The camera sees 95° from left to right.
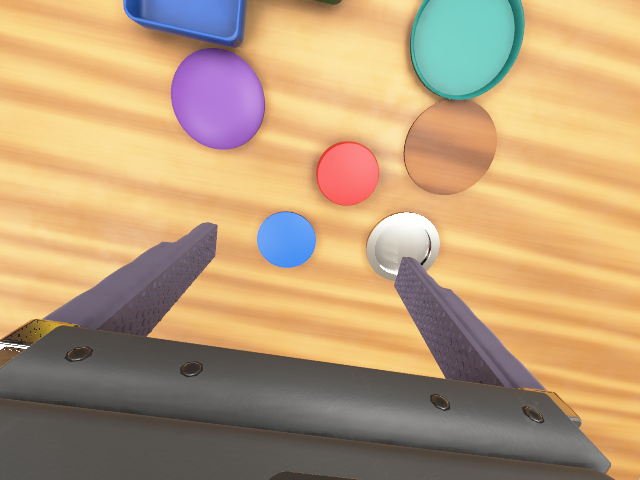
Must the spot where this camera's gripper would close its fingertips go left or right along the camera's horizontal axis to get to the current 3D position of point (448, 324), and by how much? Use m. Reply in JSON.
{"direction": "right", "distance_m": 0.066}

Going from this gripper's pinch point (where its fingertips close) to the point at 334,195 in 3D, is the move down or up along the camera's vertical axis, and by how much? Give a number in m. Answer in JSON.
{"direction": "up", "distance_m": 0.059}

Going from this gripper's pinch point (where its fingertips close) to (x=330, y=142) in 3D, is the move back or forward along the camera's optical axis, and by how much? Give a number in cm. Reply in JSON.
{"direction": "forward", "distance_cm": 11.2}

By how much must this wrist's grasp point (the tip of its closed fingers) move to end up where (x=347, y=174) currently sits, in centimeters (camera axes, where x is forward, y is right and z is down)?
(10.2, 3.6, -8.0)

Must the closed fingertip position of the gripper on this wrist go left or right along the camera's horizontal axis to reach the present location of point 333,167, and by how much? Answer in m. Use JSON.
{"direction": "right", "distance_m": 0.021}

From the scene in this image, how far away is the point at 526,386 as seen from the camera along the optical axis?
0.323 ft

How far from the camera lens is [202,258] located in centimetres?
17.5

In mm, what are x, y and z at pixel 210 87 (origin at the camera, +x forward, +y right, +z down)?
(290, -108, -150)

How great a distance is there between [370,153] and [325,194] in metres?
0.063

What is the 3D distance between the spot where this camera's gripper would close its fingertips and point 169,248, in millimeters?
91

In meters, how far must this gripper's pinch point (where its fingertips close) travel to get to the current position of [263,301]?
0.198

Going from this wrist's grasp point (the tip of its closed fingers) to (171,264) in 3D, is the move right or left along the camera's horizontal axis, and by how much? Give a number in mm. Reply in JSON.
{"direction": "left", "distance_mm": 60}

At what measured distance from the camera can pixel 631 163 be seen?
0.333 m

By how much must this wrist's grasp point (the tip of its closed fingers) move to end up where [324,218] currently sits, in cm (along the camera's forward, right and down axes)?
(13.9, 1.3, -3.7)

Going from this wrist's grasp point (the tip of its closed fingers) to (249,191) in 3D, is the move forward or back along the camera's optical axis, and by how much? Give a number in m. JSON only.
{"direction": "forward", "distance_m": 0.128}

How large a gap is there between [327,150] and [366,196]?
0.209 feet

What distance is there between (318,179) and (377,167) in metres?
0.063

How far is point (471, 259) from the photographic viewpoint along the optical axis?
0.368 m

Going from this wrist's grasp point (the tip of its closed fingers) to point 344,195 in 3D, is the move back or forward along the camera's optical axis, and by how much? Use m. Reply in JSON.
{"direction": "forward", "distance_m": 0.109}

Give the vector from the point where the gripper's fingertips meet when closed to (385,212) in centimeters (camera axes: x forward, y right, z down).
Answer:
(13.8, 8.4, -4.4)
